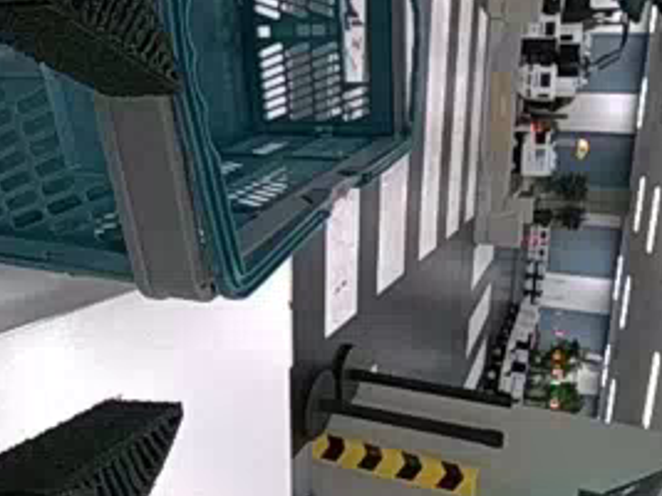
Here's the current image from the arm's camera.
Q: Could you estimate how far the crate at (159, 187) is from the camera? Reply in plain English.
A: Seen from the camera, the crate at (159, 187) lies at a depth of 218mm.
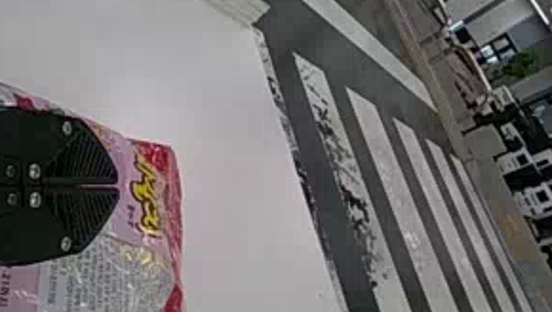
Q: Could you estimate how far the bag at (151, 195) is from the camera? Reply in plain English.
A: Seen from the camera, the bag at (151, 195) lies at a depth of 266mm.
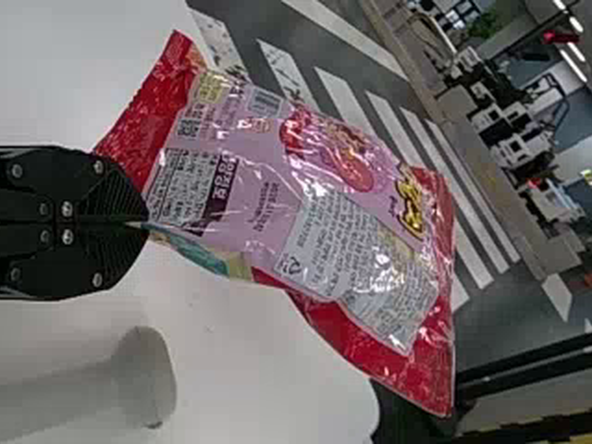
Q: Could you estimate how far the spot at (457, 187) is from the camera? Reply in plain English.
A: Seen from the camera, the spot at (457, 187) lies at a depth of 5030mm.
